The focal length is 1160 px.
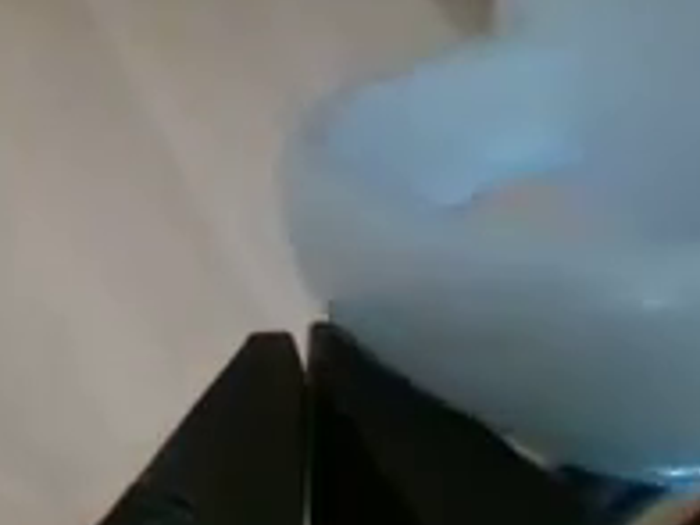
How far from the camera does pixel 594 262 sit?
89mm

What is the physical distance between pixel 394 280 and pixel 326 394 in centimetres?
1.1

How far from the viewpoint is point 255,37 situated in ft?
0.94

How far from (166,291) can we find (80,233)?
0.093 feet

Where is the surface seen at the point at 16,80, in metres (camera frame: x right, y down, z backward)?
(-0.079, -0.043, -0.263)

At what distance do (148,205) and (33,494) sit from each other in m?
0.08

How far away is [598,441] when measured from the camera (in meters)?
0.09

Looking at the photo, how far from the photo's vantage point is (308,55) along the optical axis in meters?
0.29

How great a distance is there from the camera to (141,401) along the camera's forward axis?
30.2 centimetres

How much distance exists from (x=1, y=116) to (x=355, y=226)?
18.9cm

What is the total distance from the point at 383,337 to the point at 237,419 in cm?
1.7

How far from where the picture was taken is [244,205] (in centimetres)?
29.9

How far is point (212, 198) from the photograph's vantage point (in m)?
0.29

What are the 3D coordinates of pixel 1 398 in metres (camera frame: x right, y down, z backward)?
(-0.088, 0.034, -0.284)

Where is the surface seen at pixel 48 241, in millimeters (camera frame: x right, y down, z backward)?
(-75, -5, -278)

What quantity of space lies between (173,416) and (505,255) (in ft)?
0.75

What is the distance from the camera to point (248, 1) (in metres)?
0.28

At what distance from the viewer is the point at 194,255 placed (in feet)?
0.97
